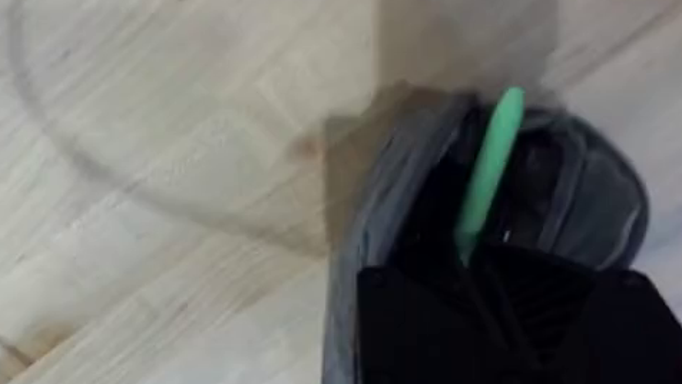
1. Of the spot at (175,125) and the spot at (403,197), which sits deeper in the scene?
the spot at (175,125)
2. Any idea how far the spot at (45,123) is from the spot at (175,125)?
about 0.057 m
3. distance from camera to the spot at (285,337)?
about 0.287 m
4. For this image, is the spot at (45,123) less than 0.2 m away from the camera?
no
